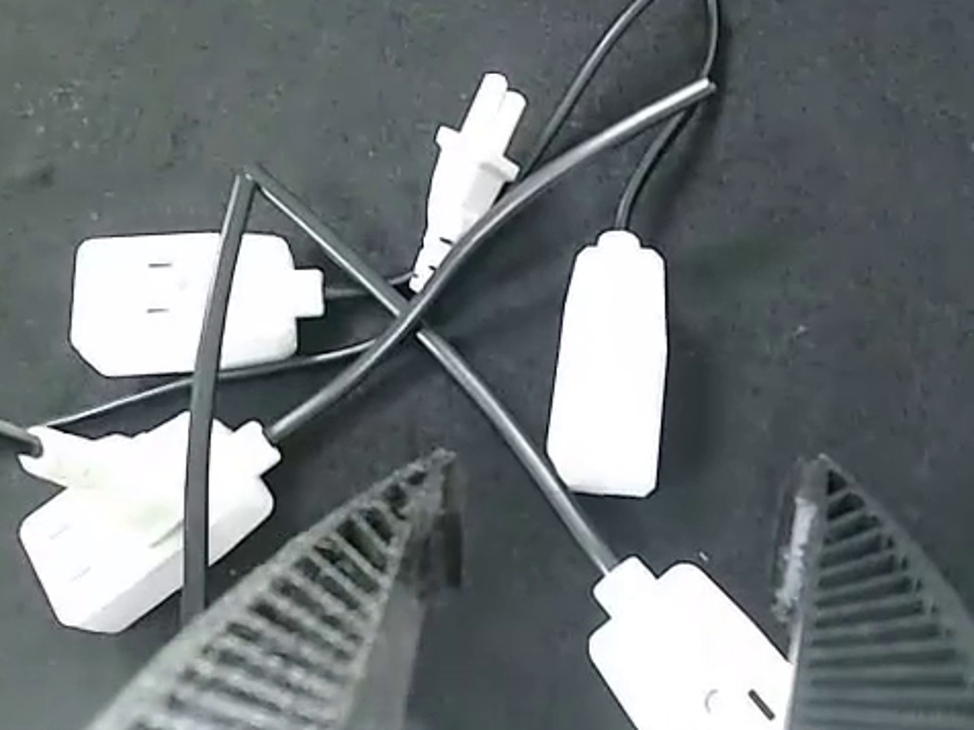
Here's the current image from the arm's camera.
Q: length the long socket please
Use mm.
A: 57
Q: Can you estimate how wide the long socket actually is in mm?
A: 23
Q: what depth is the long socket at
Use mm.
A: 187
